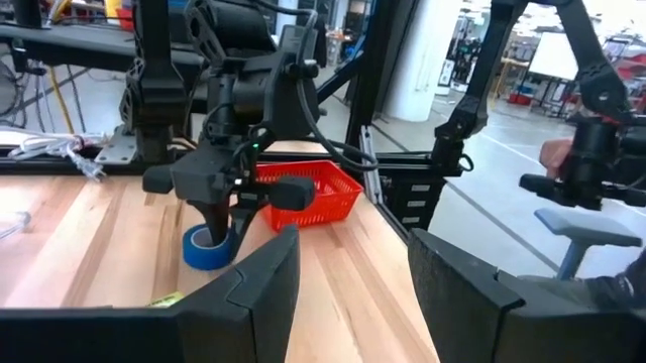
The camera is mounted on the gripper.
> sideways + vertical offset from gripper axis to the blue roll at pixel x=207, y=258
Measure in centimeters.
14.3 to the left, then 14.6 down
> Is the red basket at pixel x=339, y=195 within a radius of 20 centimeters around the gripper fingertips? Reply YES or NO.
NO
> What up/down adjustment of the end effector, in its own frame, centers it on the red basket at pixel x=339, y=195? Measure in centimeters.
12.3 down
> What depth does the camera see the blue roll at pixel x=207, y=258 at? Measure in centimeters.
36.4
